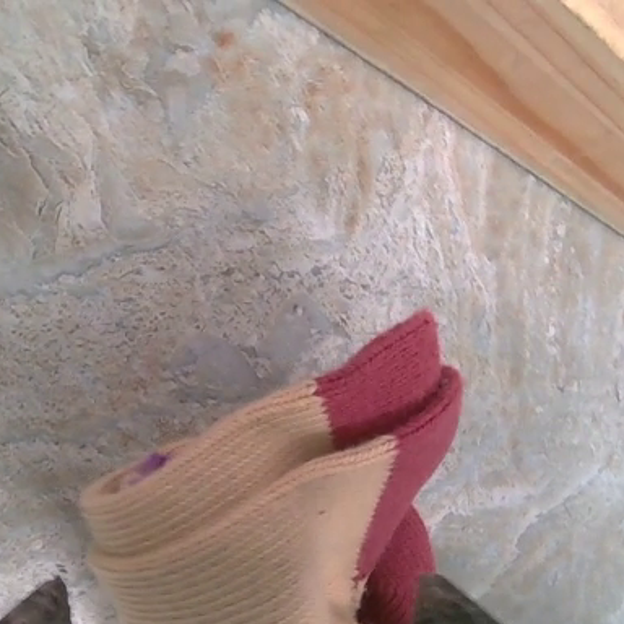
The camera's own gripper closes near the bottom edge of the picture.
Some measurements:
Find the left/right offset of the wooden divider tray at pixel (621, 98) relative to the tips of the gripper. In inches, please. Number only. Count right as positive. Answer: 3.7
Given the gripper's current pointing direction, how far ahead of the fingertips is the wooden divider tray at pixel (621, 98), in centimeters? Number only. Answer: 10.2
